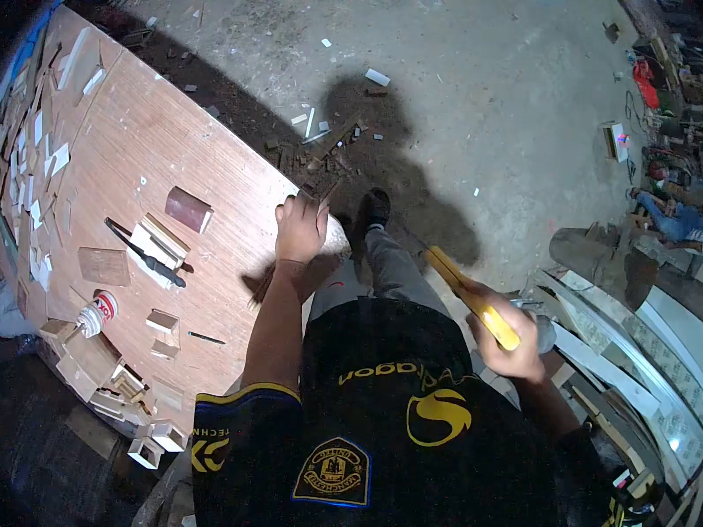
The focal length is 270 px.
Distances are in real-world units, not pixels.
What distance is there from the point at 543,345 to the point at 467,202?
1.181 meters

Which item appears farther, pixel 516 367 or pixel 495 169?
pixel 495 169

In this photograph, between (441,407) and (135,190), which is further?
(135,190)

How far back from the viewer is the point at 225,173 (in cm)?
47.3

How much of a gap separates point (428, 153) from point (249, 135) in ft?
2.873

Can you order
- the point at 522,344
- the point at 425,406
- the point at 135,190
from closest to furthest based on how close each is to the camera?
1. the point at 522,344
2. the point at 425,406
3. the point at 135,190

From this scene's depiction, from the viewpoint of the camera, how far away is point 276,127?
110.9cm

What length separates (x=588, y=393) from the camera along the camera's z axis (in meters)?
1.217

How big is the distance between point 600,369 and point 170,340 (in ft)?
7.931

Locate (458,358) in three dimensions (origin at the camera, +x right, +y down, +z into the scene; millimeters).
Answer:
(159, 143, 367)

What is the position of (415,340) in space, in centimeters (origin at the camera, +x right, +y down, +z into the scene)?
(10.8, 13.1, 43.9)

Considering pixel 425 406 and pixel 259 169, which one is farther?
pixel 259 169

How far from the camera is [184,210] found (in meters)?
0.464

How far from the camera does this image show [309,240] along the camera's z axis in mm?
491

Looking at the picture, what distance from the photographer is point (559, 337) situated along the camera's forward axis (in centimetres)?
153.9

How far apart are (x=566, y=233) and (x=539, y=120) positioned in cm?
82.3

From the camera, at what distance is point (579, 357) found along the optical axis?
4.416 ft

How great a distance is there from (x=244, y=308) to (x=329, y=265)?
0.223 m

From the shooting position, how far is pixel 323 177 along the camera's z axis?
3.888 ft

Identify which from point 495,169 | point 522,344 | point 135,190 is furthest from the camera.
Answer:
point 495,169

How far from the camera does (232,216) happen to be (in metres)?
0.511

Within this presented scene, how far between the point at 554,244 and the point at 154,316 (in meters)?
2.150

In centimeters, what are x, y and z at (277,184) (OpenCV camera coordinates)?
(-14.3, -15.2, 49.2)
